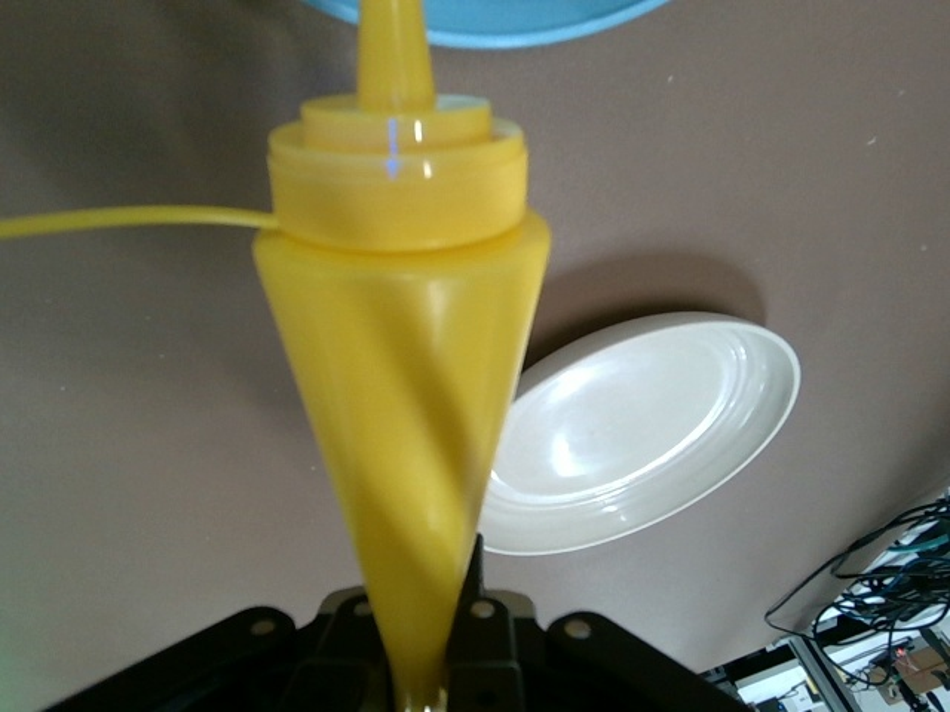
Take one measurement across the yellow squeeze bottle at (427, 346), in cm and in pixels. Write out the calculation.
True size ≈ 4.0 cm
Opposite edges: (299, 385), (532, 315)
Size in pixels = √((532 - 299)² + (385 - 315)²) = 243 px
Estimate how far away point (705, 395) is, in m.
0.327
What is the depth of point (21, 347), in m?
0.191
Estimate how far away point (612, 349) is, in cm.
24.0
